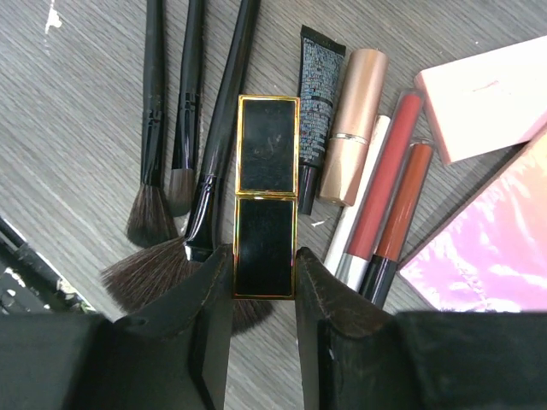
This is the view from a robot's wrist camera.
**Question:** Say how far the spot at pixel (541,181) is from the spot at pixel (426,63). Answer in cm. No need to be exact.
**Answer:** 9 centimeters

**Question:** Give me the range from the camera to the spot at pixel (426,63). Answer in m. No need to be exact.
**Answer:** 0.21 meters or so.

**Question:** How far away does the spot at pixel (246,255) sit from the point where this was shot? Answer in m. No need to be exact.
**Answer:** It's 0.13 meters away.

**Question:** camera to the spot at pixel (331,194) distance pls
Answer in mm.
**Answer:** Somewhere near 180 millimeters.

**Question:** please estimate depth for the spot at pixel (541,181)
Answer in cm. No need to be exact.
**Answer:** Its depth is about 18 centimeters.

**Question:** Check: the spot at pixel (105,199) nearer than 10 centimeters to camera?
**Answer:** No.

